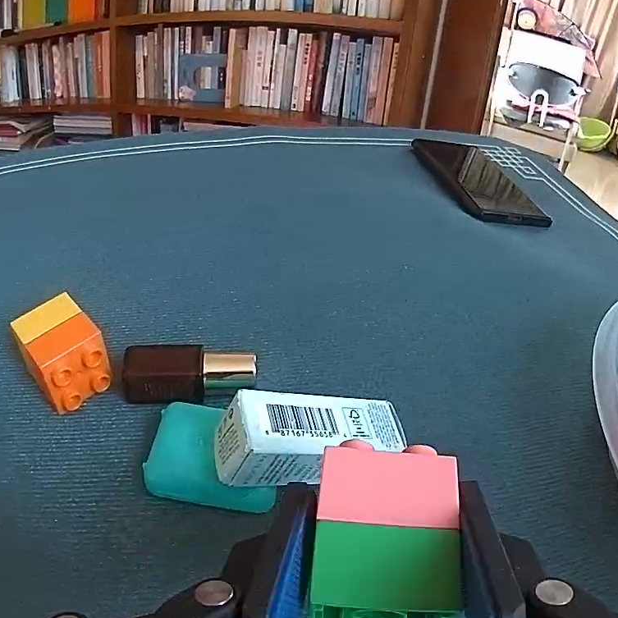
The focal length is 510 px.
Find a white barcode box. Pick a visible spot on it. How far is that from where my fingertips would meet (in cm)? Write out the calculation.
Where the fingertips would meet: at (376, 500), depth ≈ 13.1 cm
White barcode box: at (304, 437), depth ≈ 16.0 cm
Ahead = object depth - fingertip depth = 16.0 - 13.1 = 2.9 cm
Right of the fingertips ≈ -2.3 cm
Down from the fingertips ≈ -1.3 cm
Straight-line distance = √(ahead² + right² + down²) = √(2.9² + (-2.3)² + (-1.3)²) = 3.9 cm
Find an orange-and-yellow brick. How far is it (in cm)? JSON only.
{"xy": [62, 350], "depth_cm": 17.5}
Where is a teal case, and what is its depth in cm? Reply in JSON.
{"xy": [189, 461], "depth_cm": 16.9}
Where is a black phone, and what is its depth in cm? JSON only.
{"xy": [481, 182], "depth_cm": 41.0}
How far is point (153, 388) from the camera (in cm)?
19.5
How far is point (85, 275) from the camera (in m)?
0.260
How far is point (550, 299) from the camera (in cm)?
30.4
